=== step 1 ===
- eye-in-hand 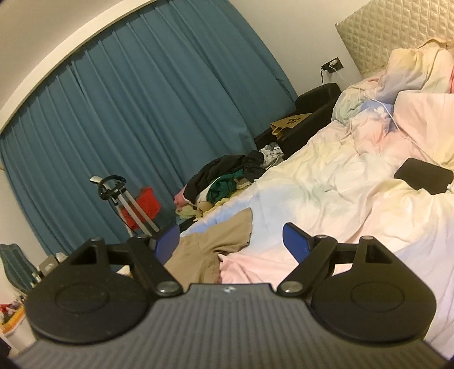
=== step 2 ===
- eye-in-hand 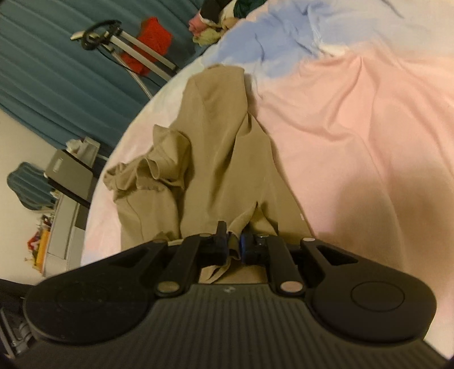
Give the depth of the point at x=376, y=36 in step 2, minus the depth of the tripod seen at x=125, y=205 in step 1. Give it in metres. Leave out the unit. -1.09
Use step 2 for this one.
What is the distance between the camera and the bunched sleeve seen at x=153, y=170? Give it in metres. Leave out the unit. 0.20
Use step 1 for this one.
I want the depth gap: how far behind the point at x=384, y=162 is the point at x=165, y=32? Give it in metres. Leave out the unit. 1.24
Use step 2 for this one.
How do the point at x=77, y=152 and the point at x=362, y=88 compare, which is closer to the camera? point at x=362, y=88
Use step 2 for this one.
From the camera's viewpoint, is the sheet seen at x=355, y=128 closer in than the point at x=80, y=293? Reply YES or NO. NO.
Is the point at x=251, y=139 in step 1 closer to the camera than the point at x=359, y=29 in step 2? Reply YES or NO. NO.
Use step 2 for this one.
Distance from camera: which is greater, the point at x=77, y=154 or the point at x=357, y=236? point at x=77, y=154
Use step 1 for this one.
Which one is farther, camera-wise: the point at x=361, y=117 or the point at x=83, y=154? point at x=83, y=154
